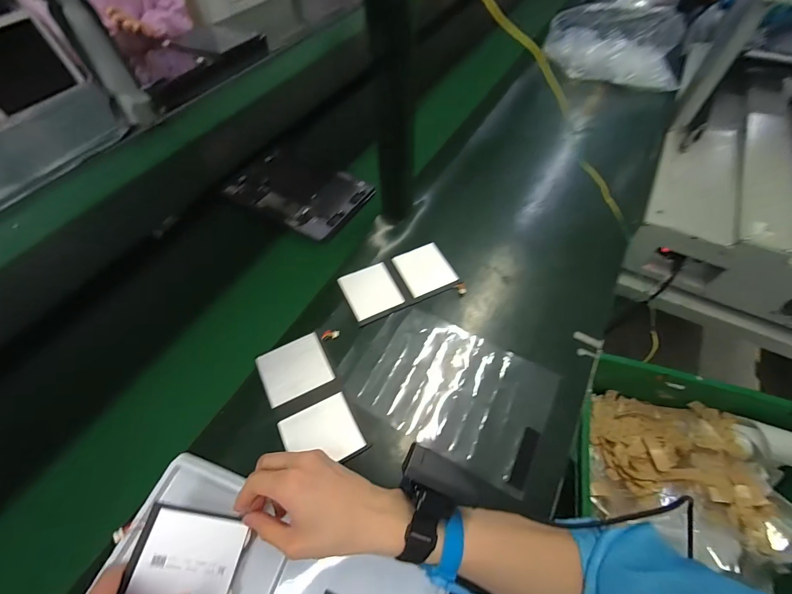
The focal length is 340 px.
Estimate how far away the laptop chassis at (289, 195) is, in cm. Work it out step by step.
Edge pixels: (223, 193), (374, 188)
True size ~ 28.8 cm
Apparent size = sqrt((374 - 223)**2 + (193 - 188)**2) = 151 px
Depth = focal length * true size / apparent size = 340 * 28.8 / 151 = 64.8 cm
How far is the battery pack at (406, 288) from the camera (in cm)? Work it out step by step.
Edge pixels: (347, 304), (448, 261)
True size ~ 16.9 cm
Apparent size = sqrt((448 - 347)**2 + (304 - 261)**2) = 110 px
Depth = focal length * true size / apparent size = 340 * 16.9 / 110 = 52.2 cm
